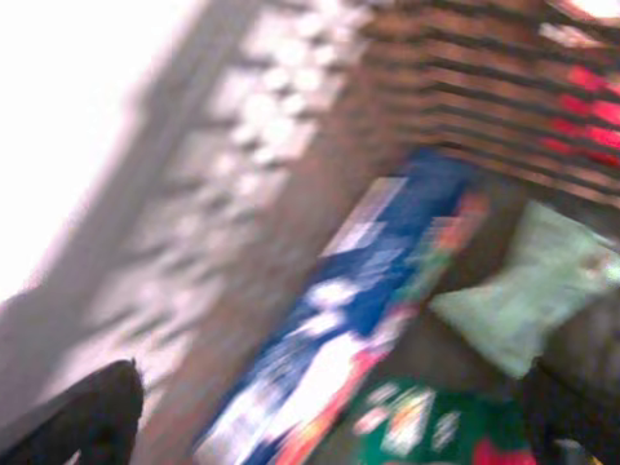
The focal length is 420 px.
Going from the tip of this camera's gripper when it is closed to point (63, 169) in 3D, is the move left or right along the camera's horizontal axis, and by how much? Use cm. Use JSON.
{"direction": "left", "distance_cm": 10.0}

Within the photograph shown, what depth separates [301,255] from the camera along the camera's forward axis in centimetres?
31.1

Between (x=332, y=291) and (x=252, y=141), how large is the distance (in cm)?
12.4

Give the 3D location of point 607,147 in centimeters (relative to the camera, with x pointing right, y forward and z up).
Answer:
(18.9, 25.2, 5.4)

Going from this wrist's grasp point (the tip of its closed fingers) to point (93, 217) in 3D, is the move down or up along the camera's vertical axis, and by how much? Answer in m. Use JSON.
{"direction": "up", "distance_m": 0.040}

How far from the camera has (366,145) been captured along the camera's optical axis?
32.7 centimetres

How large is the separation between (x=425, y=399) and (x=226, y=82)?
0.24 m

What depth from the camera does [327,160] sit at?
0.969 feet

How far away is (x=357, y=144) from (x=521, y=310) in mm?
183

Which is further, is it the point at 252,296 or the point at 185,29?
the point at 252,296

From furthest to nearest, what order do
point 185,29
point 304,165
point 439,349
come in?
1. point 439,349
2. point 304,165
3. point 185,29

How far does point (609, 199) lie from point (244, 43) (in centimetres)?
27.5

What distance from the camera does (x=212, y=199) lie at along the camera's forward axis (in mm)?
224

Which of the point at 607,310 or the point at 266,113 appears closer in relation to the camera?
the point at 266,113

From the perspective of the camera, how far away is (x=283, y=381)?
28.3cm

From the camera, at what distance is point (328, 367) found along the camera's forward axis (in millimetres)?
288

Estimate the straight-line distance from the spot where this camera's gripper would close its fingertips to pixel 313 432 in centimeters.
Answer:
20.9

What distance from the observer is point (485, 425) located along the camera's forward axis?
0.26m

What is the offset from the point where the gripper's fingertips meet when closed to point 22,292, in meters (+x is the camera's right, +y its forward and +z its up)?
(-0.115, 0.071, 0.011)

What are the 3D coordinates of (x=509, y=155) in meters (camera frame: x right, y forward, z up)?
(0.154, 0.313, 0.059)

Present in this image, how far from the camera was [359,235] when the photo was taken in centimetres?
32.3

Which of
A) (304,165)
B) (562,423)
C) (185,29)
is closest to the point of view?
(562,423)

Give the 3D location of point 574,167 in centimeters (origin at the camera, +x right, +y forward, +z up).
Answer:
(18.8, 28.5, 4.7)

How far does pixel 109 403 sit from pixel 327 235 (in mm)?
255

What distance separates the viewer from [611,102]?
0.728 feet

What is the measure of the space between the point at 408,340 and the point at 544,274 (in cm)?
12.1

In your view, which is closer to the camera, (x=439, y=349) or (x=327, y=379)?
(x=327, y=379)
